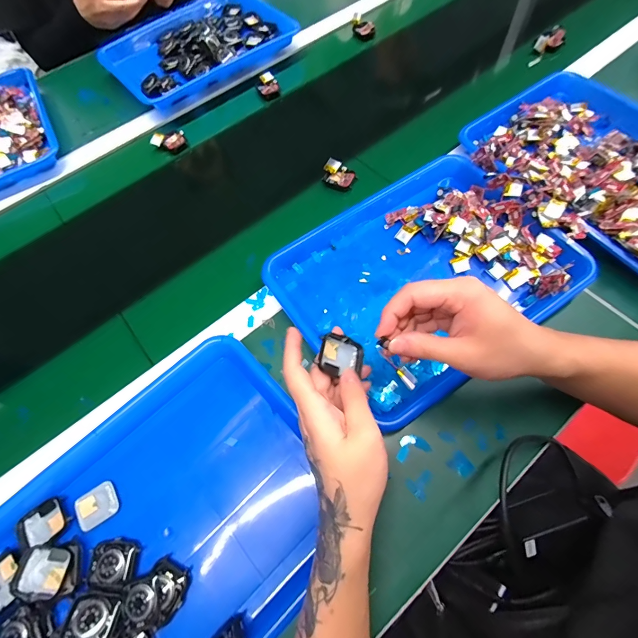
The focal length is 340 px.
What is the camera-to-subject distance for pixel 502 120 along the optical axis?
0.52 m

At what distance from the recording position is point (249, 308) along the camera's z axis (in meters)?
0.42

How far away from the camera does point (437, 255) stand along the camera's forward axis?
1.408 feet

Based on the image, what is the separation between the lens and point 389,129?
1.34 m

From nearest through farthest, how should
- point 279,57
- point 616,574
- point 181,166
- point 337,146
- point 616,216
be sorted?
point 616,574 < point 616,216 < point 279,57 < point 181,166 < point 337,146

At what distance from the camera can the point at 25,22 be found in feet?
2.31

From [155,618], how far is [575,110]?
0.81m

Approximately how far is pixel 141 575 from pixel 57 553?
85 millimetres

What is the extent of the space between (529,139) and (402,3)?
0.89m

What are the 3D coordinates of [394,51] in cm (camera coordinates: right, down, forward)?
(25.6, -90.1, 113.8)

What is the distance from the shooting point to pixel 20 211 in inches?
20.67

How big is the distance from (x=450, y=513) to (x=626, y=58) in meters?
0.87

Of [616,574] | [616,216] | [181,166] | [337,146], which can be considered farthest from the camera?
[337,146]

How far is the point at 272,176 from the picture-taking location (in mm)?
1672

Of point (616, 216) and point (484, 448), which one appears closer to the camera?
point (484, 448)

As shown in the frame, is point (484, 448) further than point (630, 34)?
No

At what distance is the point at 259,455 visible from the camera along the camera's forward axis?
1.157 ft

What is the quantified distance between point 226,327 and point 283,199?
1.48 m

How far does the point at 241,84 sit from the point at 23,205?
0.41 metres

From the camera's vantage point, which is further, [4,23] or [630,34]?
[630,34]

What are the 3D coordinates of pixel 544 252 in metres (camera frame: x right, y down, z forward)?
(0.275, -0.082, 0.413)

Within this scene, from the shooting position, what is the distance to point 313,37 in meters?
0.65

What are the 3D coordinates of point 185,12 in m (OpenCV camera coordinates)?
(-0.274, -0.632, 0.696)
